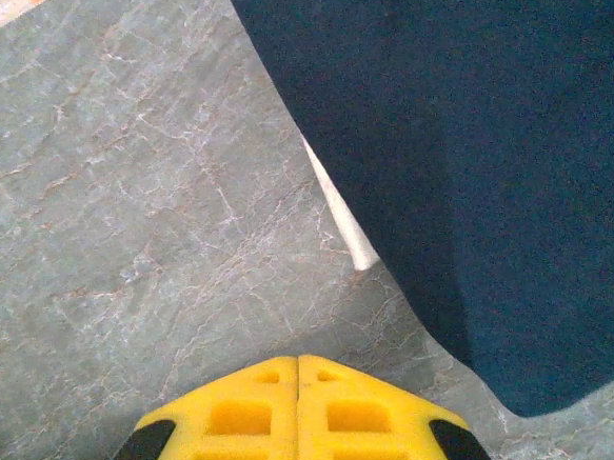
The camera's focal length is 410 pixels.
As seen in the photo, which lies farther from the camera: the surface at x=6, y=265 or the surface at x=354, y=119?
The surface at x=6, y=265.
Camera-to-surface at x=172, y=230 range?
263 mm.
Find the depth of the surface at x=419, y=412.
66 mm.
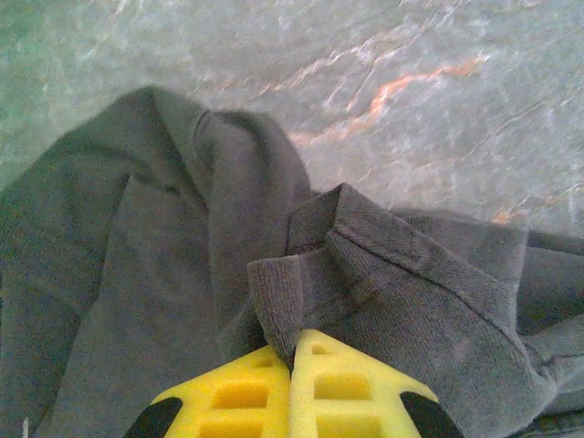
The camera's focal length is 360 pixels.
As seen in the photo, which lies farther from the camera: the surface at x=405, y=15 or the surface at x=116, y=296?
The surface at x=405, y=15.
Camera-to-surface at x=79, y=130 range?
171 mm.
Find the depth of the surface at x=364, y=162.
209 mm.
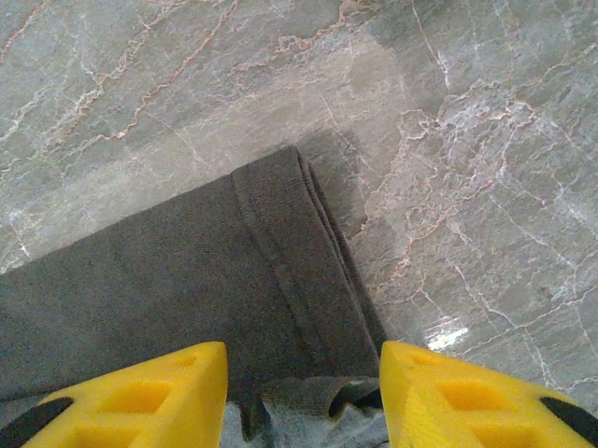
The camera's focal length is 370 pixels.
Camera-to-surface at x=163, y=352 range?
136 mm.
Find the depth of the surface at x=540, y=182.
128 mm.
